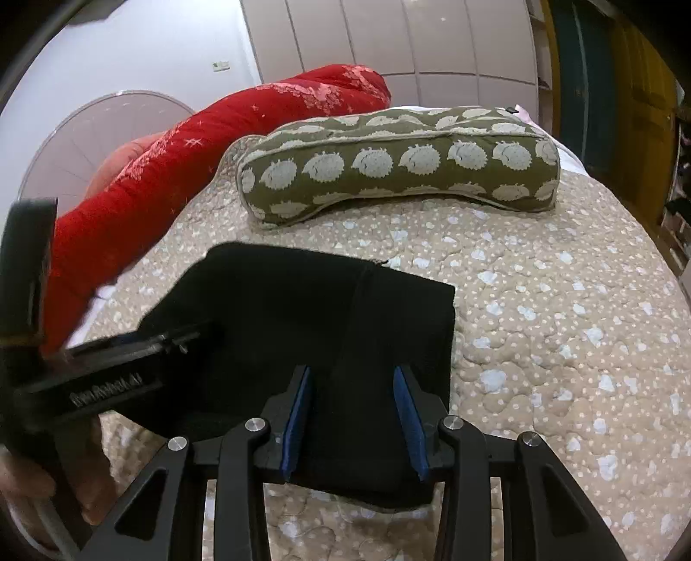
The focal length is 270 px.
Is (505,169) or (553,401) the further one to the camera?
(505,169)

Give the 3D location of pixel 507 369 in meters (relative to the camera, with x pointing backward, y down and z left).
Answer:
(-0.138, 0.038, -0.097)

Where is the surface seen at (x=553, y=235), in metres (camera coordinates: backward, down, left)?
(-0.211, -0.075, -0.217)

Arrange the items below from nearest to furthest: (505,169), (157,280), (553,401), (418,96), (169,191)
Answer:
(553,401) < (505,169) < (157,280) < (169,191) < (418,96)

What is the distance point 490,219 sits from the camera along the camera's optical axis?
241 mm

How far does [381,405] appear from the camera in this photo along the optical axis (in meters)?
0.110

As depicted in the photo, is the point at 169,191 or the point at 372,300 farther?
the point at 169,191

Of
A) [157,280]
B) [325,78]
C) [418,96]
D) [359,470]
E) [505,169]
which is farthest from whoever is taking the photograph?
[418,96]

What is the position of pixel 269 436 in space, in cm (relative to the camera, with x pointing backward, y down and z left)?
(-7.4, 4.0, 2.4)

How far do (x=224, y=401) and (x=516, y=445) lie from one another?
0.445 ft

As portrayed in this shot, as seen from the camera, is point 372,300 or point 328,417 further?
point 372,300

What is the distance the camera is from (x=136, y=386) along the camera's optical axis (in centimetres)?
8.1

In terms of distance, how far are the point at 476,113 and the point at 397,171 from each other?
174 millimetres

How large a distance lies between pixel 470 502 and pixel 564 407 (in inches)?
4.69

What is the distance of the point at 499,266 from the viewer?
0.650 ft

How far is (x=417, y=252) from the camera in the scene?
0.753 ft

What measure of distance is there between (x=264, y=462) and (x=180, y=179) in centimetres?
51.3

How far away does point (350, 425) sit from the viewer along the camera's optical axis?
0.107 m

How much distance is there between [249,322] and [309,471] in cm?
9.2

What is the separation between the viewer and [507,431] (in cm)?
11.3

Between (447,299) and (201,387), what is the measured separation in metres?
0.146

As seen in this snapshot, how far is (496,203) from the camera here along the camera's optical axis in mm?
251

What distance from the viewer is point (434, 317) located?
0.130 metres
